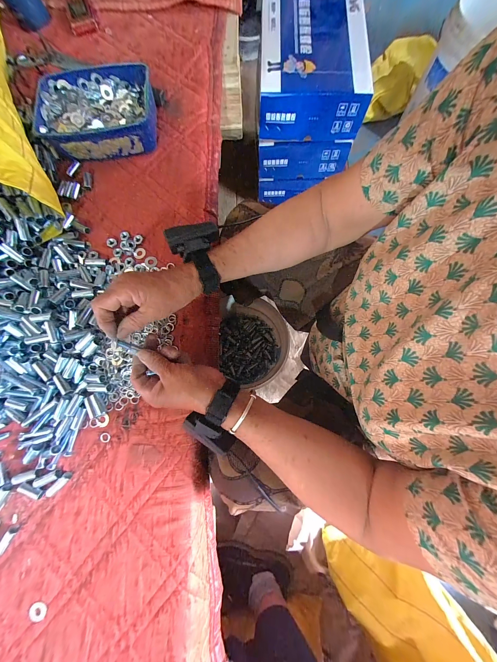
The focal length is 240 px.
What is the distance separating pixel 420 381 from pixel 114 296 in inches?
13.31

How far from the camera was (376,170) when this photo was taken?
0.259 m

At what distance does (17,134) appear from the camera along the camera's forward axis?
1.221 feet

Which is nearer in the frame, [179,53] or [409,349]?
[409,349]

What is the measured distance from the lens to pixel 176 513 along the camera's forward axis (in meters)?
0.333

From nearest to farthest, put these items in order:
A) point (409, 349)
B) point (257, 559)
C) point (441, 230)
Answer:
point (441, 230) → point (409, 349) → point (257, 559)

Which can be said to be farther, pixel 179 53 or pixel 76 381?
pixel 179 53

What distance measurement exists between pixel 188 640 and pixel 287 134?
107.0 centimetres

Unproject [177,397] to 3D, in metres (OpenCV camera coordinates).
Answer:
(-0.087, 0.082, 0.287)

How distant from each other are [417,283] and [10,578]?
64.7cm

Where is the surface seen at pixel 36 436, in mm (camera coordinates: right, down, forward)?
(-320, 159, 354)

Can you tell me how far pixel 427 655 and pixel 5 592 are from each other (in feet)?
2.287

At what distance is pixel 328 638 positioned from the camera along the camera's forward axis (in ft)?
2.220

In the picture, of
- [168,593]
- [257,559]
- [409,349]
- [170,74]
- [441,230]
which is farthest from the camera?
[257,559]

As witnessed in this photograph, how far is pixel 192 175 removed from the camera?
440 mm

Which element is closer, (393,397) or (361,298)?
(393,397)

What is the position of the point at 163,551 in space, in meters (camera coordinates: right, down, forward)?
(-0.118, 0.305, 0.325)

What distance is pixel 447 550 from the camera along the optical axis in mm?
190

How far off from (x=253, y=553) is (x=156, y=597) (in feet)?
1.668

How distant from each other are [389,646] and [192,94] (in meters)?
1.180

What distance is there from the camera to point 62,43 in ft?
1.807

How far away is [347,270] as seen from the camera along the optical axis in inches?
16.31

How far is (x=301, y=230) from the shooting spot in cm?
34.5
